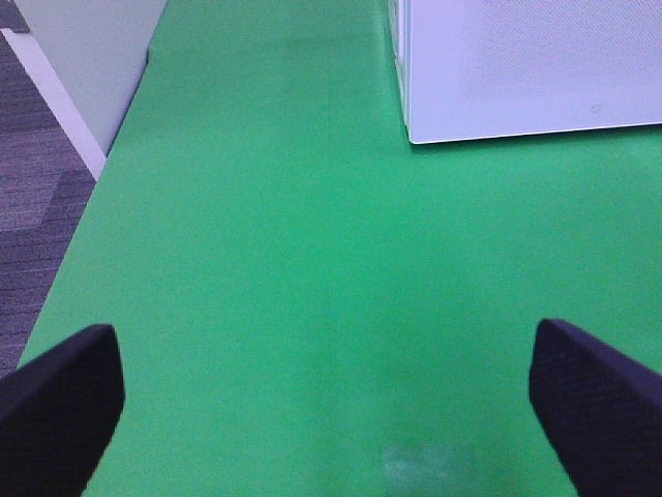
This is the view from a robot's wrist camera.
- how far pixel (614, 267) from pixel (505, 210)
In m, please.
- About 0.103 metres, straight-line.
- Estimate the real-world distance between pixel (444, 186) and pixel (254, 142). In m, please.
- Somewhere around 0.226 metres.
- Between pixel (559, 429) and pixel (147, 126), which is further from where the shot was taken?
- Pixel (147, 126), by depth.
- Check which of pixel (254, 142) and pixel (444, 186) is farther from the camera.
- Probably pixel (254, 142).
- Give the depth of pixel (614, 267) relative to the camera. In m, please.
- I'd say 0.433 metres.
